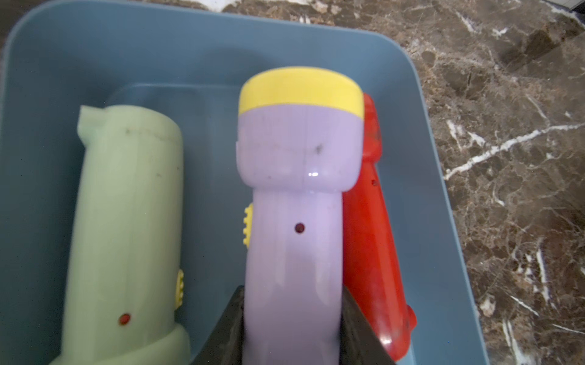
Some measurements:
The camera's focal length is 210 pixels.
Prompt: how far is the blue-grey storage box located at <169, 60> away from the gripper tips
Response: 5.2 in away.

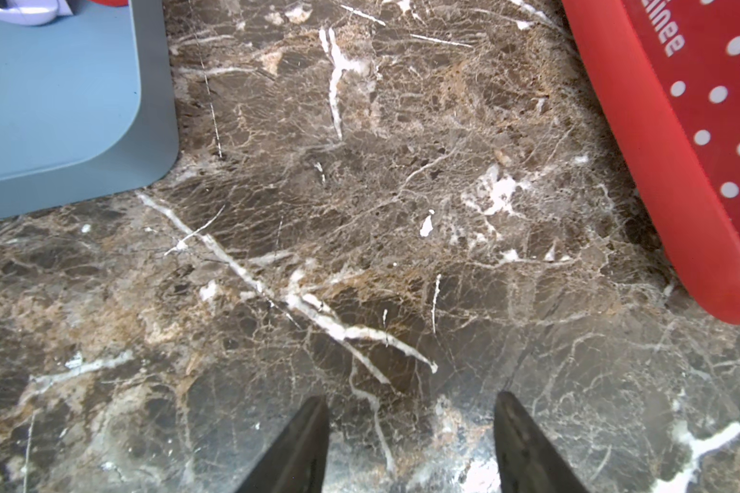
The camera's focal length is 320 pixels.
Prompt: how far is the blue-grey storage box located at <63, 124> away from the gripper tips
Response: 8.7 in away.

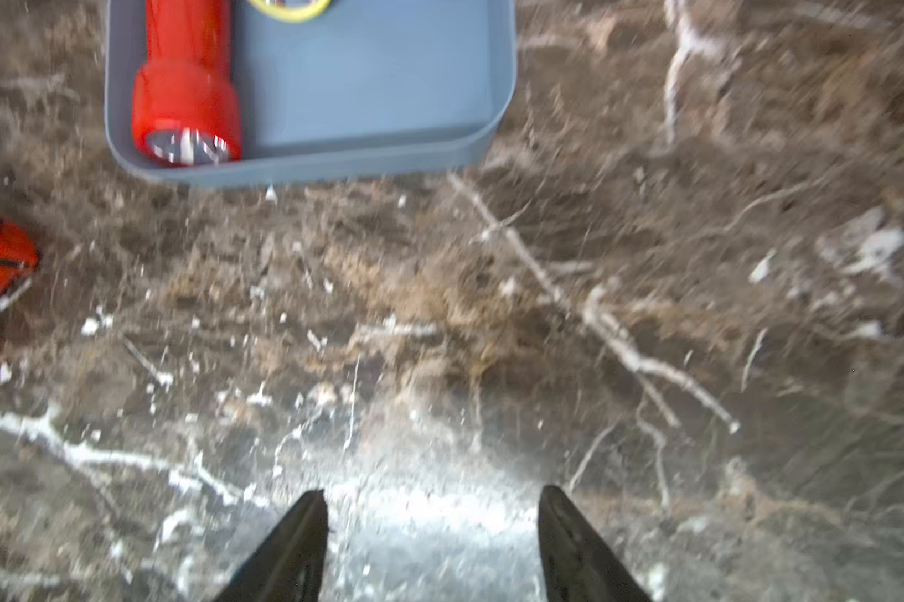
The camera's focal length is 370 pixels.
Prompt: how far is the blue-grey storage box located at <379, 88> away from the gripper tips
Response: 7.3 in away.

